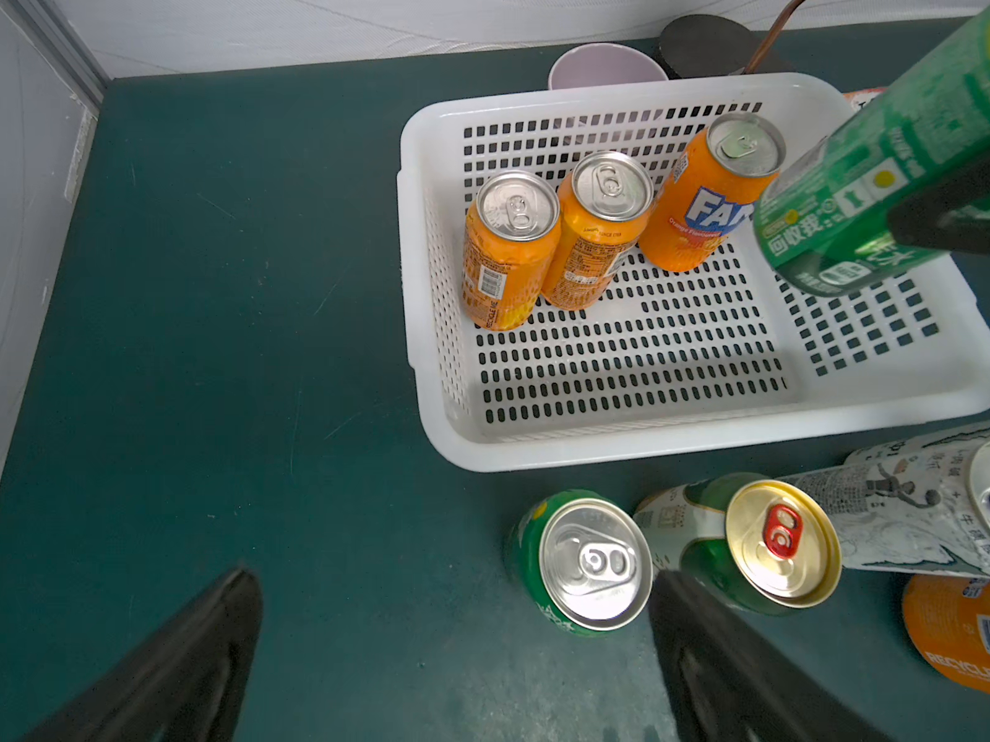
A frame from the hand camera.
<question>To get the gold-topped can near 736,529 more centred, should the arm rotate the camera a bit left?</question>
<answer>no</answer>
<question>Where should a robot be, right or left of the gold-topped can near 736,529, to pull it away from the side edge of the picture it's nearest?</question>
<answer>left</answer>
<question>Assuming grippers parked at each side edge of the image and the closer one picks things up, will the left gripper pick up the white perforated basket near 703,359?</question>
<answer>no</answer>
